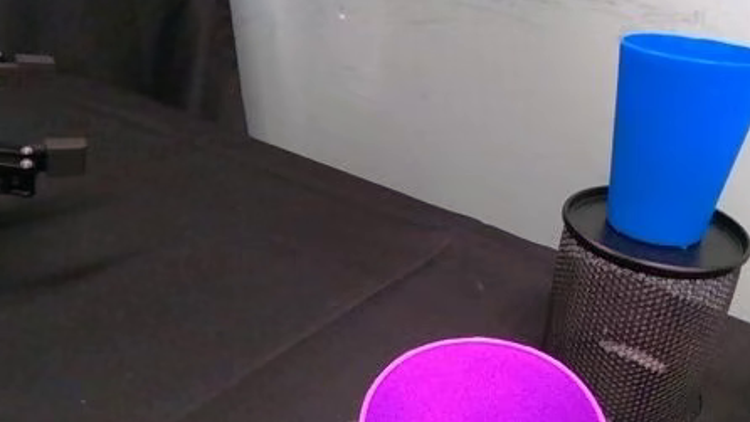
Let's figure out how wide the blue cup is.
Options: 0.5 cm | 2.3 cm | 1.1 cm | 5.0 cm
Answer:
5.0 cm
